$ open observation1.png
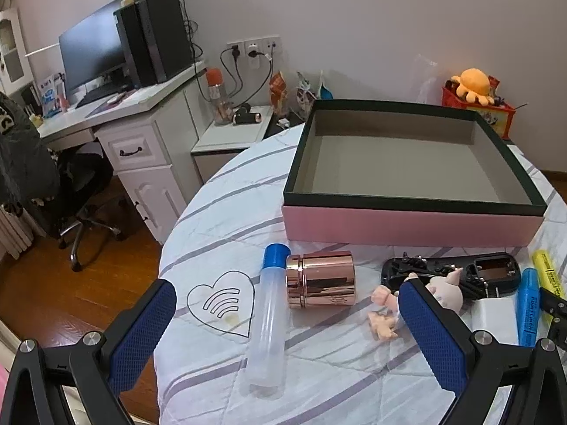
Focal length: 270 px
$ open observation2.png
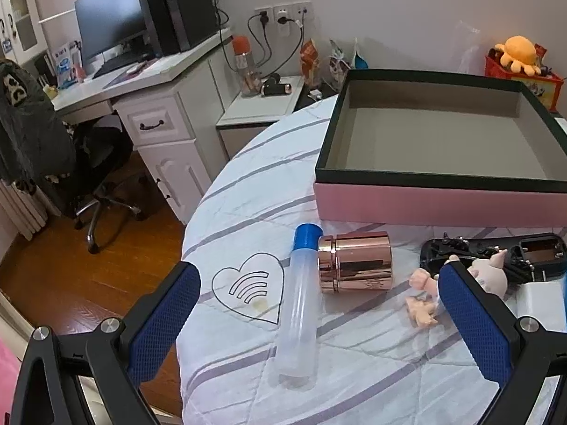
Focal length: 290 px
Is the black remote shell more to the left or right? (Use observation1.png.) Right.
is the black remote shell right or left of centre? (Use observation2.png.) Right.
